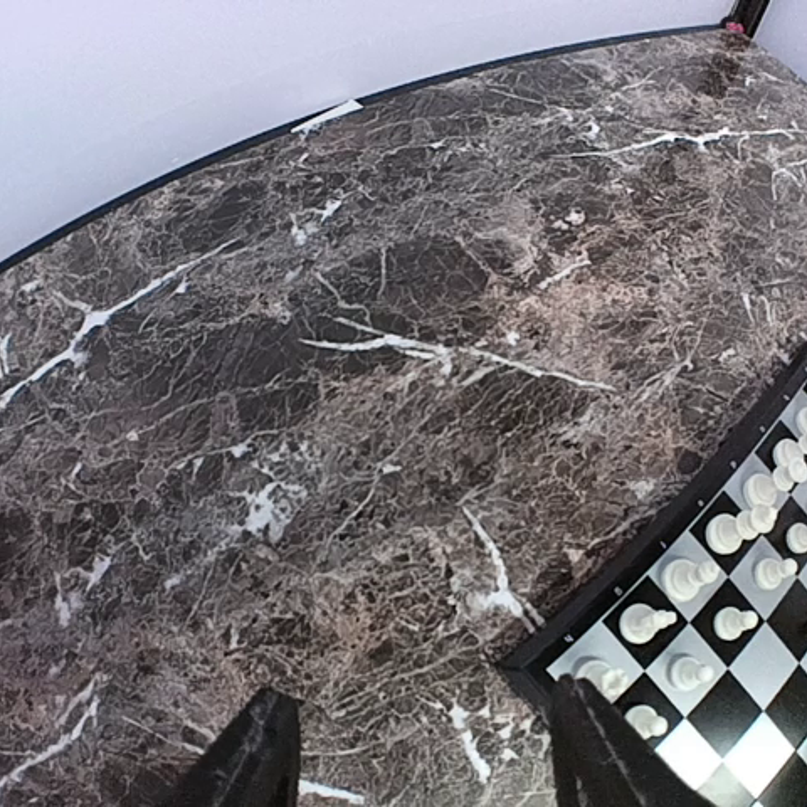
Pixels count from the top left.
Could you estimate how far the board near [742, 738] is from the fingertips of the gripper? about 0.216 meters
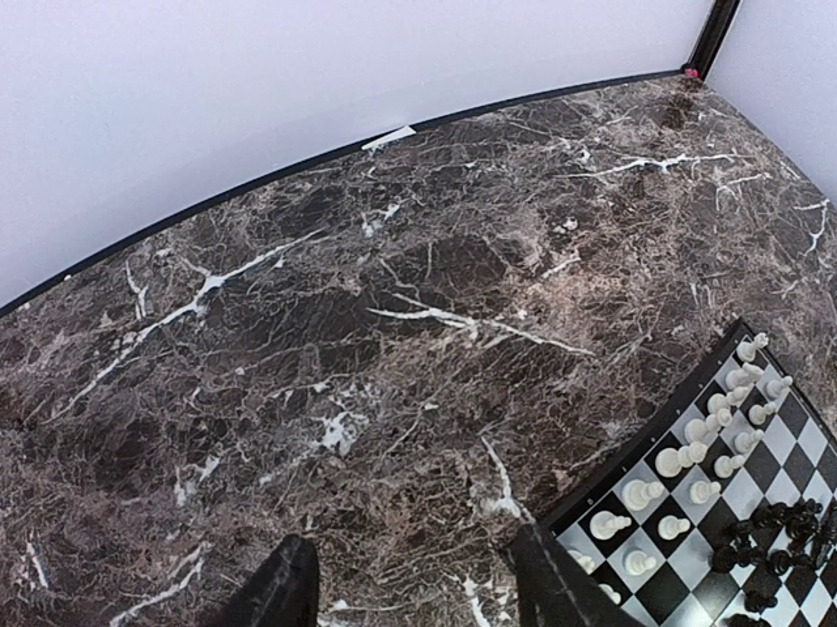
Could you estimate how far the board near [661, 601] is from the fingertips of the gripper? about 0.232 meters
